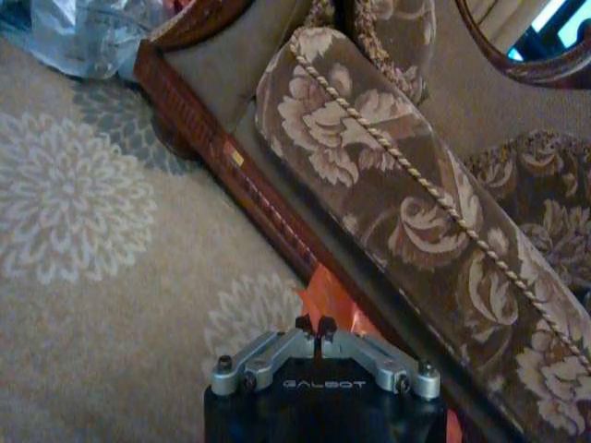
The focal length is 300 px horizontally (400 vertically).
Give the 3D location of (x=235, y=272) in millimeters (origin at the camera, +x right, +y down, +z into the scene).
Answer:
(-158, 90, 737)

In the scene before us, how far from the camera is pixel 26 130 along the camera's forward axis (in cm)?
59.6

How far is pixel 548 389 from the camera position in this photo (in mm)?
601

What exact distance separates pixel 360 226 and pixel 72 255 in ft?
1.770

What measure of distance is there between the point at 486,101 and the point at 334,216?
0.999 m

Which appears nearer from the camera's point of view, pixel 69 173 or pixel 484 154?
pixel 69 173

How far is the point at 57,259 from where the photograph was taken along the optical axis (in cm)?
51.9

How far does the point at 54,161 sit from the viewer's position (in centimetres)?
60.2

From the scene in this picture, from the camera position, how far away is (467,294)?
1.947 ft

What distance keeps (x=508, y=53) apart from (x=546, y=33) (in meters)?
0.277

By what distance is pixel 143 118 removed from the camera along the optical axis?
817 millimetres

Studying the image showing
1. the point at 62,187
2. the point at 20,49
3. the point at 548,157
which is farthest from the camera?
the point at 548,157

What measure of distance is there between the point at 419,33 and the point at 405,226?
0.329m

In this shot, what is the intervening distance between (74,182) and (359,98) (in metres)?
0.586

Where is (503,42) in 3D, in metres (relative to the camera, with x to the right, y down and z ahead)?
(1.094, -0.729, 1.610)

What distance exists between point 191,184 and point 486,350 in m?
0.748

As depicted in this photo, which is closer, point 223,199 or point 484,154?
point 223,199

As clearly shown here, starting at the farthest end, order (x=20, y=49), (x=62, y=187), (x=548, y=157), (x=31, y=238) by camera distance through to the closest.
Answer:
(x=548, y=157) → (x=20, y=49) → (x=62, y=187) → (x=31, y=238)

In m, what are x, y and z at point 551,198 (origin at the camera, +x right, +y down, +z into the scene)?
(0.878, -0.064, 1.044)

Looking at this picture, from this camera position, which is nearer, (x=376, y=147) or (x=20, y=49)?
(x=376, y=147)

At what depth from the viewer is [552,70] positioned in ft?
4.113

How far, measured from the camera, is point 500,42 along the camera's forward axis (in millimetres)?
1610

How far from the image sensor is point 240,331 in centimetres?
65.8
